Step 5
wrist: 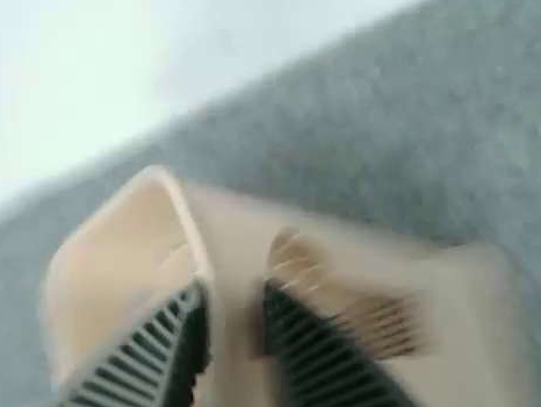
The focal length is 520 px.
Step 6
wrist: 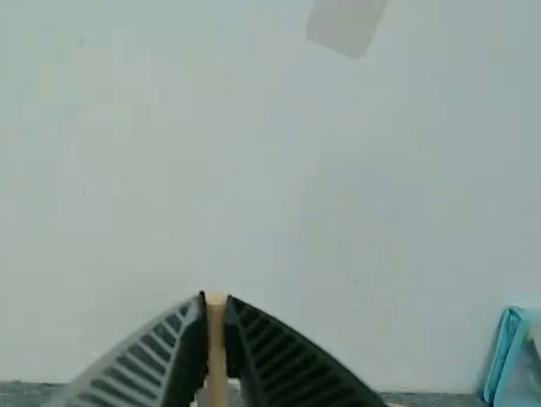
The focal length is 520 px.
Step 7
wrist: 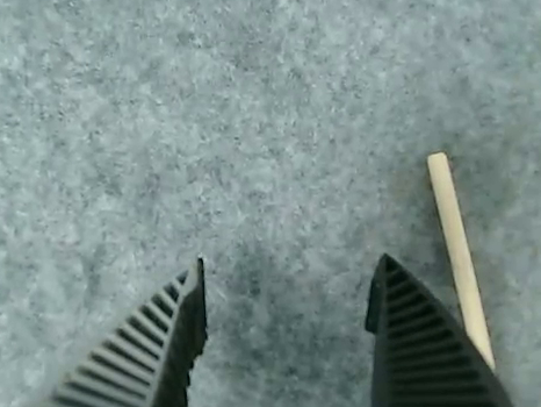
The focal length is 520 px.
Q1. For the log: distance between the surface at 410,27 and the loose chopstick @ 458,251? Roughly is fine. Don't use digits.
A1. seventy-one millimetres

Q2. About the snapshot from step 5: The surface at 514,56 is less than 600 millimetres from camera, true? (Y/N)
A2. Y

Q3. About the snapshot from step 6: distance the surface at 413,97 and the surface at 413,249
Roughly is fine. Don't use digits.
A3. one hundred forty-one millimetres

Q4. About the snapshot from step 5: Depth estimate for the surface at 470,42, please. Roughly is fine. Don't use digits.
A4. three hundred sixteen millimetres

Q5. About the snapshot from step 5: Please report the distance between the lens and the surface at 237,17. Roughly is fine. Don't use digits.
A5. three hundred thirteen millimetres

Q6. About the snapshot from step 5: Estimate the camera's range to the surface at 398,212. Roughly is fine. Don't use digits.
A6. two hundred eighty-eight millimetres

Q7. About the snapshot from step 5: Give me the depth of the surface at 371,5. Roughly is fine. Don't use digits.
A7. three hundred thirty-three millimetres

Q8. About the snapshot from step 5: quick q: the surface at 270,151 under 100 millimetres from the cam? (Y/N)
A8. N

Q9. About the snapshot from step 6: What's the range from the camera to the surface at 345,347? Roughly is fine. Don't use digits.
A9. five hundred sixteen millimetres

